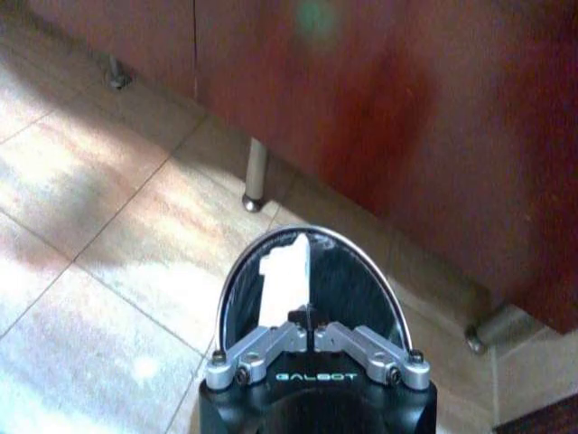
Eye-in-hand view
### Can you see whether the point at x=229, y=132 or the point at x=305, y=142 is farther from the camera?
the point at x=229, y=132

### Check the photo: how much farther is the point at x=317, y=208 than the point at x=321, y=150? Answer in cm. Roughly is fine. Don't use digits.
twenty-seven centimetres

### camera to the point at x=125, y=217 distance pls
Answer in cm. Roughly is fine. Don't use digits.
sixty-six centimetres

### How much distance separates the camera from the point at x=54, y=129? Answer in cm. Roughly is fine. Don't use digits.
seventy-four centimetres

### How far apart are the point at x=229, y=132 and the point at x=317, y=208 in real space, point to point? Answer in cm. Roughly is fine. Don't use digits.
thirty-one centimetres

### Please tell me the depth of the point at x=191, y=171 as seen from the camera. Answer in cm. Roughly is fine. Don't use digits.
seventy-seven centimetres

